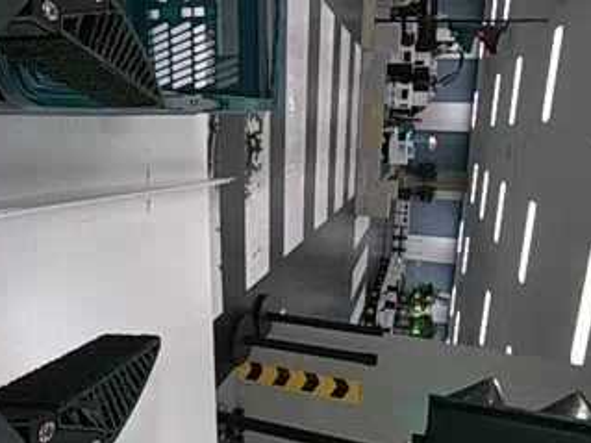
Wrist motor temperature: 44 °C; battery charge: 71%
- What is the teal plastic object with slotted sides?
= It is a plastic crate.
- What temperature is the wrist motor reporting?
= The wrist motor is reporting 44 °C.
- What's the range from the camera to the spot at pixel [326, 37]? (in centimetres) Number only.
= 403
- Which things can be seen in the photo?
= Crate, black gripper fingers, white table, striped floor, plants, ceiling lights
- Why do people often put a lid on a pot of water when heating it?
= A lid traps heat so the water boils sooner.
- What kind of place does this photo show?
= A large indoor space with ceiling lights
